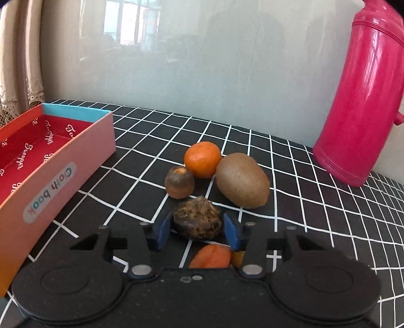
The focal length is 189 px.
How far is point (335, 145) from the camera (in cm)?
25.5
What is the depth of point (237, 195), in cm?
17.4
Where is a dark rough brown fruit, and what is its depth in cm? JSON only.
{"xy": [198, 221], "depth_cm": 12.9}
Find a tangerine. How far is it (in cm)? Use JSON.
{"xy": [203, 159], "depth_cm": 19.7}
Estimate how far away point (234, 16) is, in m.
0.26
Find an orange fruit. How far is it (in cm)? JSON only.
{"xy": [211, 257], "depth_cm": 11.7}
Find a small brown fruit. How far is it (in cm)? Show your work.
Position in the image: (179, 182)
Endpoints: (179, 166), (179, 199)
Size in the image = 199 − 166 = 33 px
Actual size ≈ 3.3 cm
Distance = focal length × actual size / size in the image = 189 × 3.3 / 33 = 18.9 cm
